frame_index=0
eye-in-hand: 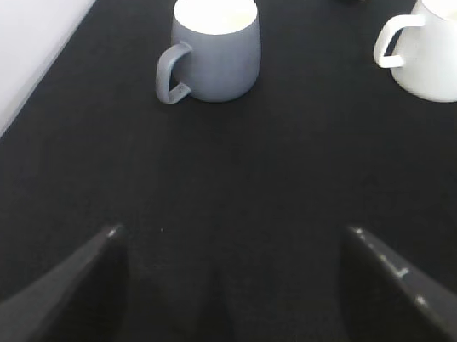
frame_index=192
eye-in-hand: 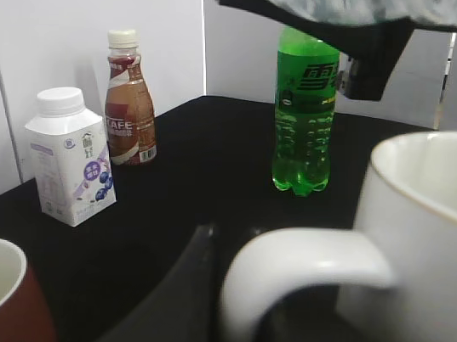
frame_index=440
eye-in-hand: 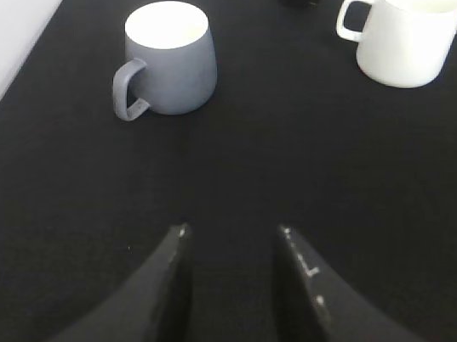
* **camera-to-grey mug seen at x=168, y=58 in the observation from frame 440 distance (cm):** 34.6
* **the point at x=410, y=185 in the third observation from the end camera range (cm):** 33.4
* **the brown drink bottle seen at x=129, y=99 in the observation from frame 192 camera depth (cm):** 48.5
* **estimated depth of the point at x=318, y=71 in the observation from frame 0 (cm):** 42.3
